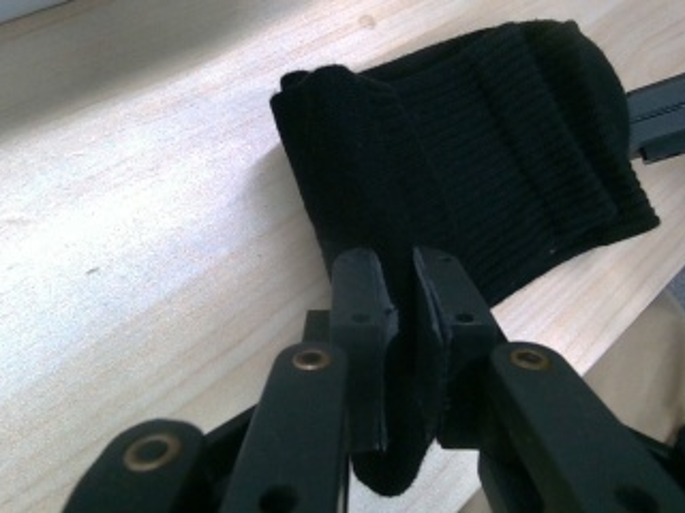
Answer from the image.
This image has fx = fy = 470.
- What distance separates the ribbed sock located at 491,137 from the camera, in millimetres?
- 152 millimetres
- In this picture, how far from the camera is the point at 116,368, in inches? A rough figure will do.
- 5 inches
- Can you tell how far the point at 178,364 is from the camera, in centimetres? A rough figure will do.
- 13 centimetres
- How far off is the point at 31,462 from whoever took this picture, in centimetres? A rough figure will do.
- 12 centimetres
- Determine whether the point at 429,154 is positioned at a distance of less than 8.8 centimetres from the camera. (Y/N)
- N
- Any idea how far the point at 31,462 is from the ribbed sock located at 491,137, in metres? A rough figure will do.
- 0.16 metres
